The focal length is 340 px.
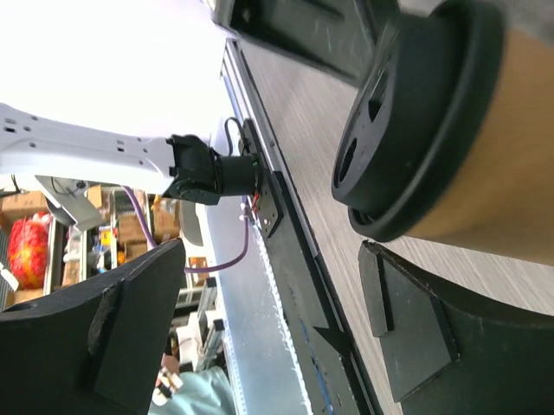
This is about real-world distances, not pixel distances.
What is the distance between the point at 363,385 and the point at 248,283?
13.20 inches

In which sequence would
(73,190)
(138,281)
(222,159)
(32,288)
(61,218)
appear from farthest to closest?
(32,288) → (73,190) → (61,218) → (222,159) → (138,281)

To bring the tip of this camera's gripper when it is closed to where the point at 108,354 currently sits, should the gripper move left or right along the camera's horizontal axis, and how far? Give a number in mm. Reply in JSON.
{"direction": "left", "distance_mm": 40}

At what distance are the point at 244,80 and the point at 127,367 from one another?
56.4cm

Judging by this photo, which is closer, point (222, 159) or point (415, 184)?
point (415, 184)

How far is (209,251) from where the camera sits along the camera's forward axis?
94.9 cm

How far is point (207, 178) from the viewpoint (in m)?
0.465

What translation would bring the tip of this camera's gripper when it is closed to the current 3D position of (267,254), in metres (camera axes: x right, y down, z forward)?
(-0.015, 0.056, 0.383)

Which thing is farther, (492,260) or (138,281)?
(492,260)

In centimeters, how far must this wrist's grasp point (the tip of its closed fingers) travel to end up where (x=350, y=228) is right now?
19.0

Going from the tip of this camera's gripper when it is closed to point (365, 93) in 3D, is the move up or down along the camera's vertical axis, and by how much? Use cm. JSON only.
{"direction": "up", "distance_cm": 6.6}

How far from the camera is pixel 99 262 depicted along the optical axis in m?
3.510

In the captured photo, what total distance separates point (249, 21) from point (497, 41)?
0.359ft

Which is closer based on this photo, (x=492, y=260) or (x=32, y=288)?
(x=492, y=260)

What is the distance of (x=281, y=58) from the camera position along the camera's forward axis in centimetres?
44.3

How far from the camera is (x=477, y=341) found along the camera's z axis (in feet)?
0.208

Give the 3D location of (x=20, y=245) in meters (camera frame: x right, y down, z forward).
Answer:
(-2.550, 0.384, 3.314)

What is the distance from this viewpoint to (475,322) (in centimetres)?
6.4

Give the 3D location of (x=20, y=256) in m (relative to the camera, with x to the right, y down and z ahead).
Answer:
(-2.530, 0.483, 3.288)

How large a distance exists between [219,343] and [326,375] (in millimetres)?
611

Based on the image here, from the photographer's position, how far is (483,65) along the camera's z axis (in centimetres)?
9.2

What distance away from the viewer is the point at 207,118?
0.820 metres

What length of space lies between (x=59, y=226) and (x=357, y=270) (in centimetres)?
399.4

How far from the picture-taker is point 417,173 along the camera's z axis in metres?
0.105

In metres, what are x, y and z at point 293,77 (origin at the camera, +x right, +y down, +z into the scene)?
(0.018, -0.160, 0.416)

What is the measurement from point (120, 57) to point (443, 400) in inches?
28.87

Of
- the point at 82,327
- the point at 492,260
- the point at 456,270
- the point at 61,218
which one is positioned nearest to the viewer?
the point at 82,327
